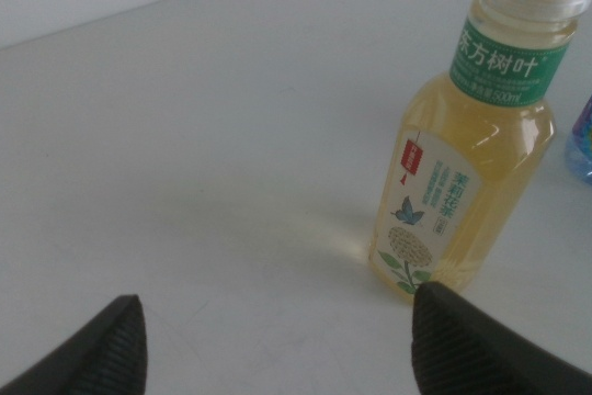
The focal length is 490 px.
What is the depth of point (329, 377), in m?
0.276
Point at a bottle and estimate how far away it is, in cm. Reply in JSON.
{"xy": [478, 126], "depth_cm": 20.5}
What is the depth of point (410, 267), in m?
0.283
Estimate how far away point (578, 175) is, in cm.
37.6
